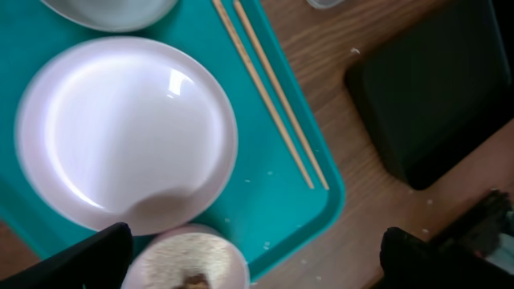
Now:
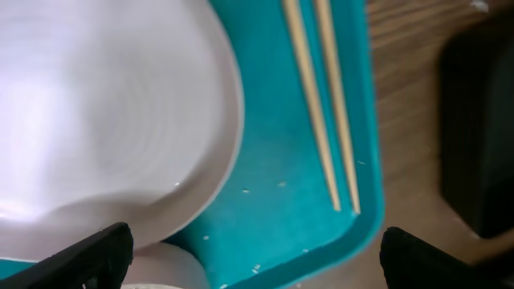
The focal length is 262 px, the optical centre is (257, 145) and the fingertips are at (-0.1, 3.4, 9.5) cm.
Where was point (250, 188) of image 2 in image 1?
[250, 178]
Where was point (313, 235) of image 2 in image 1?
[301, 212]
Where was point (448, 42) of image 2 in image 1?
[346, 72]
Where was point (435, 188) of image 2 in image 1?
[380, 166]
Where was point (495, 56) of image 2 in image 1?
[364, 74]
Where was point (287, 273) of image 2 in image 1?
[290, 245]
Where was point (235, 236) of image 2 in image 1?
[247, 217]
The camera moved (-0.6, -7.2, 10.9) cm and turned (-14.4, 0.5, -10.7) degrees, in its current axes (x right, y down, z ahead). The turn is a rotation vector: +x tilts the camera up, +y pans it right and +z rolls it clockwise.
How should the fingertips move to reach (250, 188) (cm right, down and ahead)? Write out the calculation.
In image 1: (250, 178)
Lens distortion: small
With the camera's turn undone = (250, 178) rotated by (14.4, -0.5, 10.7) degrees = (248, 110)
Parallax in y = 110 - 188 = -78 px
Pixels from centre = 110 - 145 = -35 px
Depth = (focal length × move down - pixels from centre × move ahead) / parallax = (262 × (-7.2) - (-35) × 10.9) / (-78) = (-1886.4 - (-381.5)) / (-78) = -1504.9 / (-78) = 19.3 cm
Right of the camera = (x - centre x) × depth / focal length = (250 - 257) × 19.3 / 262 = -0.5 cm
Down from the camera = (y - centre y) × depth / focal length = (188 - 145) × 19.3 / 262 = 3.2 cm
From the fingertips = (right, down, depth) - fingertips = (-0.5, 3.2, 19.3) - (-0.1, 3.4, 9.5) = (-0.4, -0.2, 9.8) cm
Between the fingers? no
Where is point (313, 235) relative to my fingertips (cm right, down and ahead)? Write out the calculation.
In image 1: (301, 212)
Lens distortion: small
With the camera's turn undone = (301, 212) rotated by (14.4, -0.5, 10.7) degrees = (290, 152)
Parallax in y = 152 - 235 = -83 px
Pixels from centre = 152 - 145 = 7 px
Depth = (focal length × move down - pixels from centre × move ahead) / parallax = (262 × (-7.2) - 7 × 10.9) / (-83) = (-1886.4 - 76.3) / (-83) = -1962.7 / (-83) = 23.6 cm
Right of the camera = (x - centre x) × depth / focal length = (313 - 257) × 23.6 / 262 = 5.0 cm
Down from the camera = (y - centre y) × depth / focal length = (235 - 145) × 23.6 / 262 = 8.1 cm
From the fingertips = (right, down, depth) - fingertips = (5.0, 8.1, 23.6) - (-0.1, 3.4, 9.5) = (5.1, 4.7, 14.1) cm
Between the fingers? no
